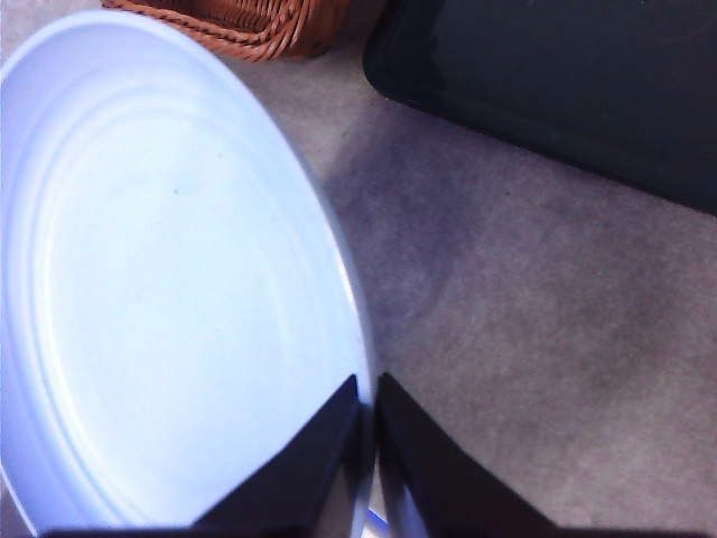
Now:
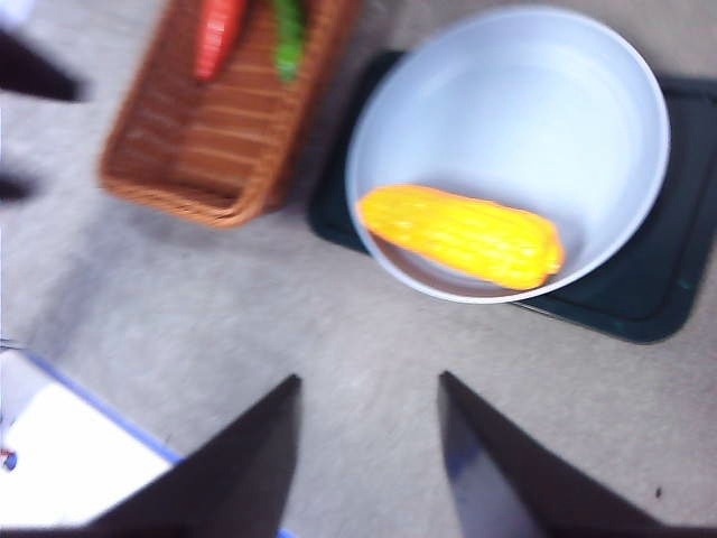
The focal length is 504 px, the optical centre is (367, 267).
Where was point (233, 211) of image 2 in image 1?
[261, 36]
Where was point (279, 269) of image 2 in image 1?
[320, 131]
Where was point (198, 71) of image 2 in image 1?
out of view
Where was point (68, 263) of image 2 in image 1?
hidden
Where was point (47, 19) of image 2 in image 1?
out of view
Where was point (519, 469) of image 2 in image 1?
on the gripper
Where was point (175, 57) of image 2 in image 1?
out of view
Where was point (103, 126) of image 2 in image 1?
out of view
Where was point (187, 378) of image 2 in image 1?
hidden
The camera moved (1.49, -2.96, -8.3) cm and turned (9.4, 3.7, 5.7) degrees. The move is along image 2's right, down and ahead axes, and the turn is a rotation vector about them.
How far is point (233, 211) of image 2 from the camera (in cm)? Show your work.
Match in image 1: (261, 36)
Lens distortion: small
With the camera's turn undone = (261, 36) rotated by (-9.4, -3.7, -5.7) degrees = (216, 139)
Disparity in y = 139 - 211 = -72 px
Pixels from centre = 139 - 267 = -128 px
Depth = (focal length * move down - pixels from centre * move ahead) / disparity = (504 * (-2.96) - (-128) * (-8.3)) / (-72) = (-1491.84 - 1062.4) / (-72) = -2554.24 / (-72) = 35.5 cm
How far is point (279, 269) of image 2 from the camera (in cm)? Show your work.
Match in image 1: (320, 131)
Lens distortion: small
With the camera's turn undone = (320, 131) rotated by (-9.4, -3.7, -5.7) degrees = (280, 223)
Disparity in y = 223 - 269 = -46 px
Pixels from centre = 223 - 267 = -44 px
Depth = (focal length * move down - pixels from centre * move ahead) / disparity = (504 * (-2.96) - (-44) * (-8.3)) / (-46) = (-1491.84 - 365.2) / (-46) = -1857.04 / (-46) = 40.4 cm
